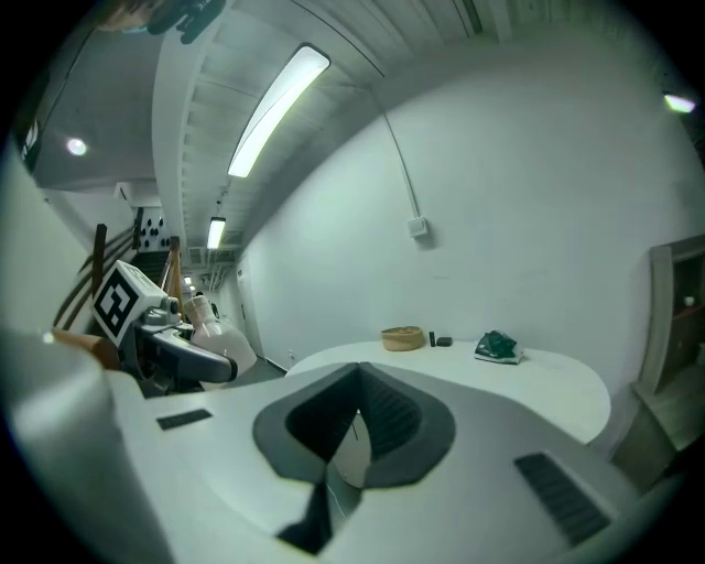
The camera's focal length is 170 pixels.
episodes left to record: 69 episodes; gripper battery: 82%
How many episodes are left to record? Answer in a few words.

69 episodes

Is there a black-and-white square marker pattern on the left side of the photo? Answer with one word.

Yes

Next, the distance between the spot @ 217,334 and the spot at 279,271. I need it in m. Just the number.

1.87

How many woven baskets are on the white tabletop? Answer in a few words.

One basket

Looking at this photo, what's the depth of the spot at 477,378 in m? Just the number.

0.42

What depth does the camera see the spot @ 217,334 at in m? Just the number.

0.14

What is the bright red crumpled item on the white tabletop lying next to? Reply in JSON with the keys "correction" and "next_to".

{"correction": "The crumpled item is dark green and white, not bright red.", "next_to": "small dark objects"}

